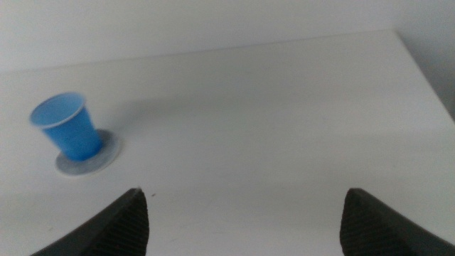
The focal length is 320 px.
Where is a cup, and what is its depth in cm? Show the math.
Position in the image: (60, 116)
Opposite edges: (52, 96), (77, 160)
Span in the image = sqrt((77 - 52)^2 + (160 - 96)^2) = 69 px
Real span ≈ 9.2 cm
Depth = focal length * real span / span in the image = 320 * 9.2 / 69 = 42.7 cm
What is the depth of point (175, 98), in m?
0.528
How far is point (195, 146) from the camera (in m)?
0.430
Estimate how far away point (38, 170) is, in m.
0.444
